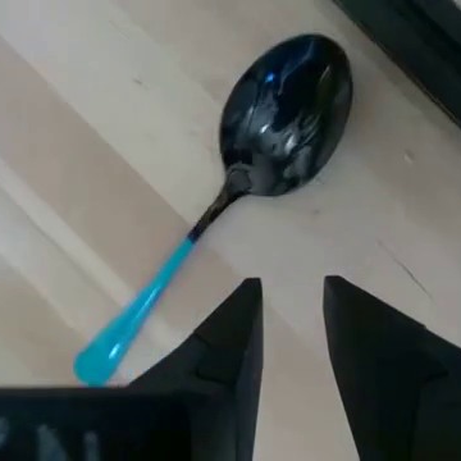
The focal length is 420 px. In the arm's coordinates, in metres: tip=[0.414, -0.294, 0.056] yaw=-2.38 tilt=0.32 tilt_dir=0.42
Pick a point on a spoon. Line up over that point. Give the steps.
Spoon: at (284, 114)
Going straight down, the gripper lands at: (323, 242)
Offset right in the picture ~ -0.010 m
Offset up in the picture ~ 0.049 m
Picture right, in the arm's axes = (cos(yaw), sin(yaw)) = (cos(-2.38), sin(-2.38)) = (-0.724, -0.690)
Picture up, in the arm's axes = (-sin(yaw), cos(yaw)) = (0.690, -0.724)
Move = offset right * picture right + offset up * picture up = -0.010 * (-0.724, -0.690) + 0.049 * (0.690, -0.724) = (0.041, -0.029) m
Target = tip + move = (0.414, -0.294) + (0.041, -0.029) = (0.455, -0.323) m
Distance to move = sqrt(0.041**2 + (-0.029)**2) = 0.050 m
Lined up already (within 0.02 m)? 0.050 >= 0.02, so no
